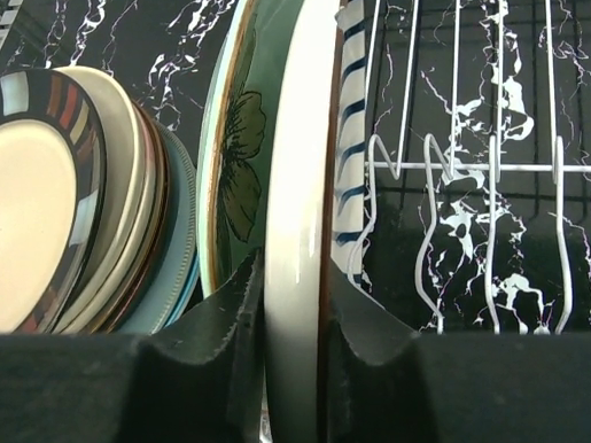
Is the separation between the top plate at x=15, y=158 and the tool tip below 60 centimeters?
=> yes
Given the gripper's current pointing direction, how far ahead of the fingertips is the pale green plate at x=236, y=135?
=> Still 2.2 centimeters.
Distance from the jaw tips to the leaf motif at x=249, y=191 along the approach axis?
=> Around 1.8 centimeters forward.
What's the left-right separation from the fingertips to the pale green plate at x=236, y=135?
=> From here, 1.5 centimeters to the left.
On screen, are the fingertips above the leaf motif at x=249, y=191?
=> No.
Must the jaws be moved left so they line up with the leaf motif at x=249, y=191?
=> yes
